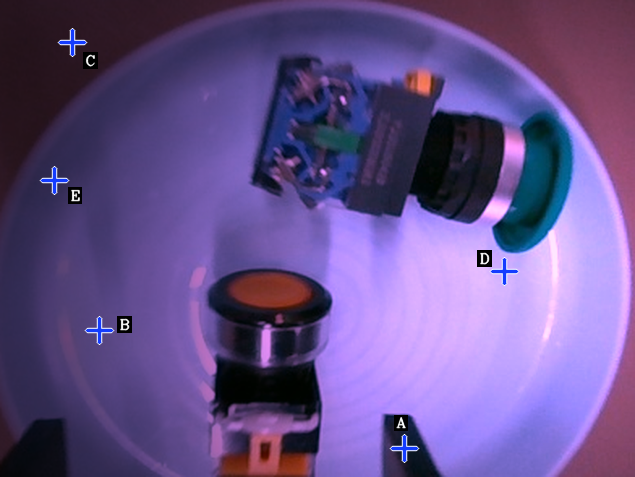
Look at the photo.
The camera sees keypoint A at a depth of 5.5 inches.
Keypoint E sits 6.6 inches from the camera.
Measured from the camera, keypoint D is 8.1 inches away.
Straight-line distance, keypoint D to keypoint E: 5.5 inches.
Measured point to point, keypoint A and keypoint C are 5.3 inches apart.
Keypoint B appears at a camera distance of 7.6 inches.
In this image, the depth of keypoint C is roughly 6.6 inches.
